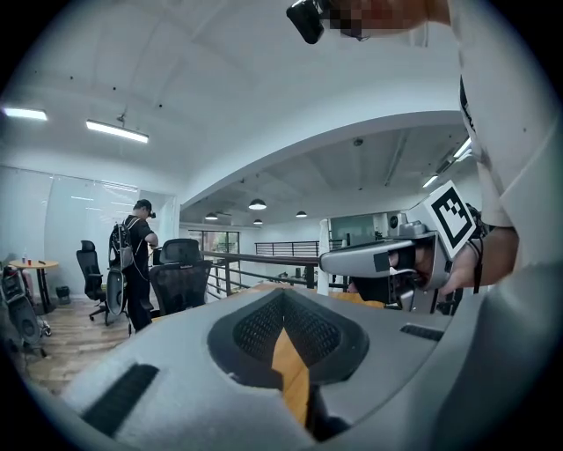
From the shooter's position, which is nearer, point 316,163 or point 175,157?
point 175,157

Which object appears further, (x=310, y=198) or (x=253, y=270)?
(x=253, y=270)

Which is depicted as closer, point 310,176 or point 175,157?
point 175,157

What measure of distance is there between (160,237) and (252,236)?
6.36 meters

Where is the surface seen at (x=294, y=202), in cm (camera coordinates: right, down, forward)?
(73.8, -128.9, 754.2)

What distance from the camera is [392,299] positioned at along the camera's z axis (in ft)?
0.45

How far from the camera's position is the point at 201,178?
2.44 metres

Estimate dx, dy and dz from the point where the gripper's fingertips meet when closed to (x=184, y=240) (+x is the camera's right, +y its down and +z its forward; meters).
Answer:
(-0.764, 0.075, 0.786)

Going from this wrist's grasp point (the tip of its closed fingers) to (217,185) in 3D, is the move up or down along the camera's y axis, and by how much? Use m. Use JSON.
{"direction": "up", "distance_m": 0.738}

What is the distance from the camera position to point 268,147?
145.7cm

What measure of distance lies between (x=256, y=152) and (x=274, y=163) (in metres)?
0.27

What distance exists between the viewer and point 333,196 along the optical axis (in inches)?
257.83

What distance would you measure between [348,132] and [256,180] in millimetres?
4204

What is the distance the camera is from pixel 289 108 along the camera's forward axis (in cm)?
133.3

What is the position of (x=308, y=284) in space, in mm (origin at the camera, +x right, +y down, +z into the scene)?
(246, 554, 1139)

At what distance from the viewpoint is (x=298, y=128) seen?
49.12 inches

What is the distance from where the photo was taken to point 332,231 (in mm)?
7207

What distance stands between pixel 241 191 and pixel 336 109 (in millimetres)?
5255

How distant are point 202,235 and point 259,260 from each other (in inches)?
250.04

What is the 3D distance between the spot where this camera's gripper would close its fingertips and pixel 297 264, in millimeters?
1192

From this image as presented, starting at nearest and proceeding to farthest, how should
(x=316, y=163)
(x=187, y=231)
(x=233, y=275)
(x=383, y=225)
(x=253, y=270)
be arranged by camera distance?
(x=316, y=163), (x=187, y=231), (x=383, y=225), (x=233, y=275), (x=253, y=270)

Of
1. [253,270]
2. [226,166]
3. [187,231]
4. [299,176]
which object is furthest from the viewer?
[253,270]

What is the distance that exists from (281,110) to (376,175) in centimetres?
512.0

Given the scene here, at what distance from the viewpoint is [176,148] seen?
8.556 feet

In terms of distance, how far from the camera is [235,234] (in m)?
8.19

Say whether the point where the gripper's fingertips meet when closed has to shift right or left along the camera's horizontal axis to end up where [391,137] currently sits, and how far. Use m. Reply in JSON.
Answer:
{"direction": "right", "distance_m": 2.784}

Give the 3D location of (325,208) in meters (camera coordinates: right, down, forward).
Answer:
(2.341, -0.852, 6.753)
